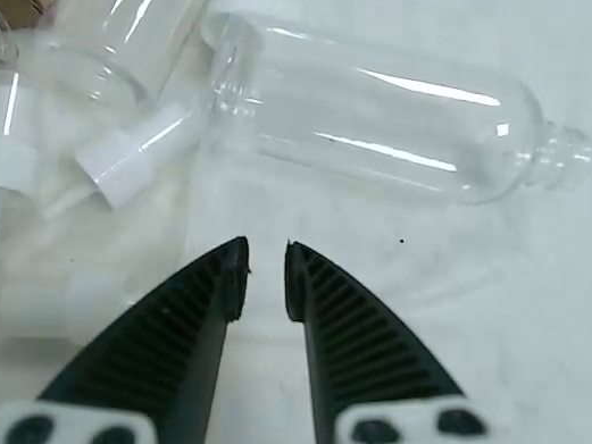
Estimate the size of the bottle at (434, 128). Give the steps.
Real size ~ 14.2 cm
Edges: (211, 75), (582, 164)
Apparent size = sqrt((582 - 211)**2 + (164 - 75)**2) = 382 px
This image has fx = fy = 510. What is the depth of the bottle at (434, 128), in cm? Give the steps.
Distance from the camera = focal length * real size / apparent size = 510 * 14.2 / 382 = 19.0 cm
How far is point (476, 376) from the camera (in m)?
0.166
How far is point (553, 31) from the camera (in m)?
0.211
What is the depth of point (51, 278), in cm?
17.1
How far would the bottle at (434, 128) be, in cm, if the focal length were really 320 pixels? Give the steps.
Distance from the camera = focal length * real size / apparent size = 320 * 14.2 / 382 = 11.9 cm
